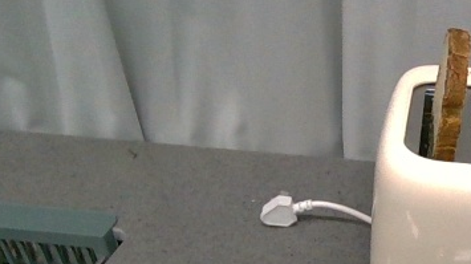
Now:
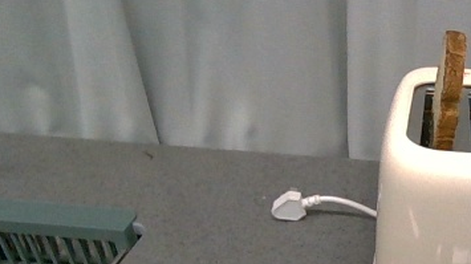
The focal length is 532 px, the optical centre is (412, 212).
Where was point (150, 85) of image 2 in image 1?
[134, 80]
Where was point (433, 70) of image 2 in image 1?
[433, 69]
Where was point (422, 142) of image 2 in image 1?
[421, 148]
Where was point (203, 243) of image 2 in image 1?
[187, 251]
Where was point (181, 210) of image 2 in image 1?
[164, 214]
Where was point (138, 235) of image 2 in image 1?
[119, 241]
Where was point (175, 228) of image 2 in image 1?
[158, 234]
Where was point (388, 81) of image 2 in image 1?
[385, 78]
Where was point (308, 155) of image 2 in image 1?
[301, 155]
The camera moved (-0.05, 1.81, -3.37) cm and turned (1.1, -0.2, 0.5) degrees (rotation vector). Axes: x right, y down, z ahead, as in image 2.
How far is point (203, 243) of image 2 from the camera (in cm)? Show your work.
Match in image 1: (187, 251)
Lens distortion: small
With the camera's turn undone = (187, 251) rotated by (-1.1, 0.2, -0.5) degrees = (189, 263)
Parallax in y = 263 - 243 = 20 px
Pixels from centre = 263 - 212 = 51 px
Depth = (focal length × move down - pixels from centre × move ahead) / parallax = (532 × 1.81 - 51 × (-3.37)) / 20 = (962.92 - (-171.87)) / 20 = 1134.79 / 20 = 56.7 cm
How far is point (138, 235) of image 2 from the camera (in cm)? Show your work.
Match in image 1: (119, 241)
Lens distortion: small
With the camera's turn undone = (119, 241) rotated by (-1.1, 0.2, -0.5) degrees = (121, 254)
Parallax in y = 254 - 235 = 19 px
Pixels from centre = 254 - 212 = 42 px
Depth = (focal length × move down - pixels from centre × move ahead) / parallax = (532 × 1.81 - 42 × (-3.37)) / 19 = (962.92 - (-141.54)) / 19 = 1104.46 / 19 = 58.1 cm
